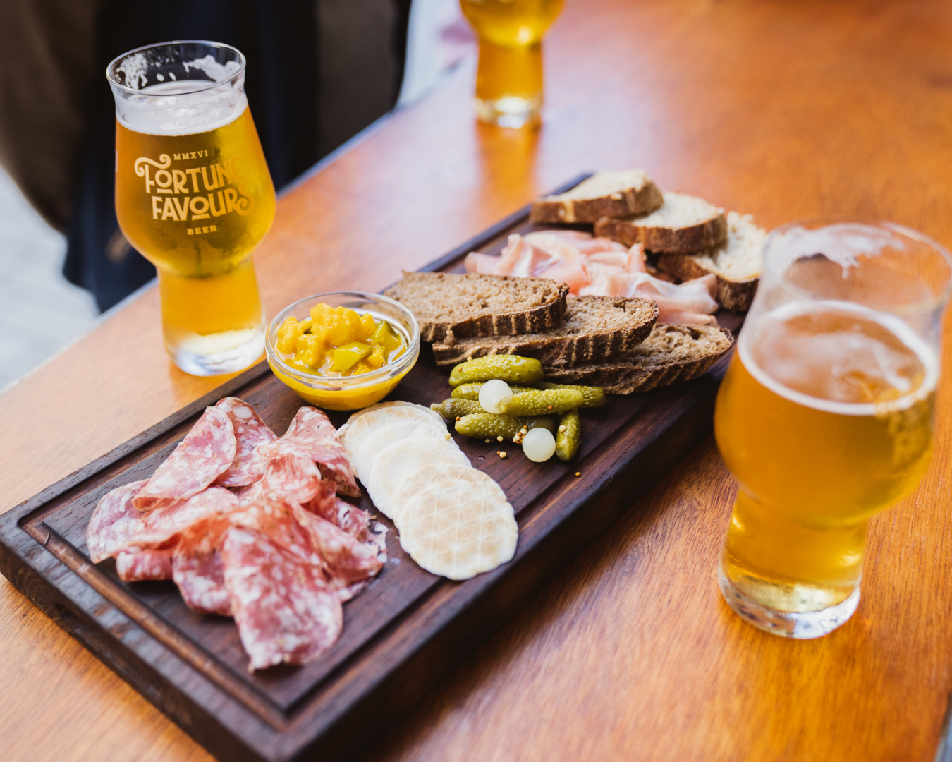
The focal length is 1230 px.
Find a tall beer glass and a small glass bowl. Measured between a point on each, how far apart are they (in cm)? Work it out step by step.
Tall beer glass: at (194, 195), depth ≈ 55.7 cm
Small glass bowl: at (347, 385), depth ≈ 54.4 cm
Difference in the image plane ≈ 11.1 cm
Depth difference = 55.7 − 54.4 = 1.3 cm
Distance = √(difference in the image plane² + depth difference²) = √(11.1² + 1.3²) = 11.2 cm
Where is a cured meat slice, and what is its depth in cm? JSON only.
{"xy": [277, 601], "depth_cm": 46.2}
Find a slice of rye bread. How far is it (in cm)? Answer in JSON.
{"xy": [570, 336], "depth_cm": 56.8}
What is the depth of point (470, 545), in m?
0.490
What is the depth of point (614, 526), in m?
0.536
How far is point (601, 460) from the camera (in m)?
0.534
